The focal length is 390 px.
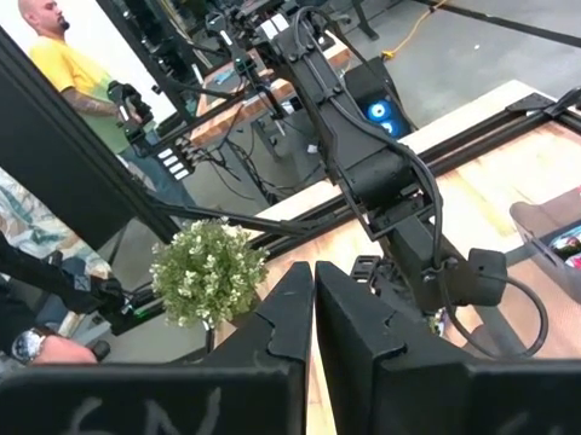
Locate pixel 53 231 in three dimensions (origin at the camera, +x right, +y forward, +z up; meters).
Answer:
(-1.835, 2.994, -0.107)

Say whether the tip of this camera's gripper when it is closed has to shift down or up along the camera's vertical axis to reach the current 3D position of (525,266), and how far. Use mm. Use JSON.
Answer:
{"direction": "down", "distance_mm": 49}

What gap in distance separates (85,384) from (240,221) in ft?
2.37

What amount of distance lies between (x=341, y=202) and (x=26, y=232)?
279.9 centimetres

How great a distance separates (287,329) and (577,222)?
57.2cm

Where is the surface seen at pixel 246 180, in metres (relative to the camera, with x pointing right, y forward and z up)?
(-0.216, 1.917, 0.180)

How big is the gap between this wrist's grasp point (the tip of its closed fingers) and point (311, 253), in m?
0.67

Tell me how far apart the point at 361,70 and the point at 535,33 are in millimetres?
1281

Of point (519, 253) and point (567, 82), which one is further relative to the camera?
point (567, 82)

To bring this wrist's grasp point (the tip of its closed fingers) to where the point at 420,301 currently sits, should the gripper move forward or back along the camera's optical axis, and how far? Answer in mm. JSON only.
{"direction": "forward", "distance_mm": 262}

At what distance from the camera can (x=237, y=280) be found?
58.7 centimetres

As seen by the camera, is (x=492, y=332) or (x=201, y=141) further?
(x=201, y=141)

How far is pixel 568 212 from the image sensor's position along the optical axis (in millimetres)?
514

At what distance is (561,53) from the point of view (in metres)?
2.28

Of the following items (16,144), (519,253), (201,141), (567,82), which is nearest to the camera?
(519,253)

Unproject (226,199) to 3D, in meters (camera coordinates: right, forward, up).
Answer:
(-0.414, 2.557, 0.115)

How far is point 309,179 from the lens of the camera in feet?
8.22

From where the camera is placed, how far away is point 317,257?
75.8 centimetres

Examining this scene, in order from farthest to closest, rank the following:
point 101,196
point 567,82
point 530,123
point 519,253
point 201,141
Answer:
point 101,196 > point 567,82 > point 201,141 > point 530,123 > point 519,253

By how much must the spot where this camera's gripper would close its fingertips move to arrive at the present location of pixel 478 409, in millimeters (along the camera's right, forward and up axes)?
(10, -73, 0)

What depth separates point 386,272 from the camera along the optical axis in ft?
1.67

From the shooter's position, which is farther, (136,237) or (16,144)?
(136,237)

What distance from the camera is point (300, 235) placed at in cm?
80.4

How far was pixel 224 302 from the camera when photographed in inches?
23.16

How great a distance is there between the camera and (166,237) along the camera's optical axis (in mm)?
739

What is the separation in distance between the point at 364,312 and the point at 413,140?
2.837ft

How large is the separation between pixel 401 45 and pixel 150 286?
3.38 m
